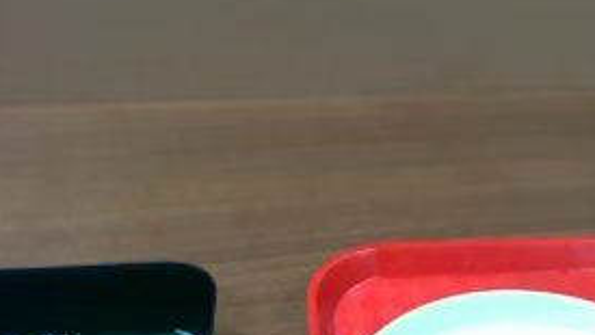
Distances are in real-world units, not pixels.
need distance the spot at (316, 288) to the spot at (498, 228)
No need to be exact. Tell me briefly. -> About 14 centimeters, straight-line.
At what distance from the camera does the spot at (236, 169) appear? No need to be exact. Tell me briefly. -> Around 51 centimeters.
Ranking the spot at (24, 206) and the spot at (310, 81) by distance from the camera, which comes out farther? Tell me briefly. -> It's the spot at (310, 81).
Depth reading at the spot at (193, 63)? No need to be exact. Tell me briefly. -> Around 61 centimeters.
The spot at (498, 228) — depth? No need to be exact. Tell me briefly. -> Somewhere near 44 centimeters.
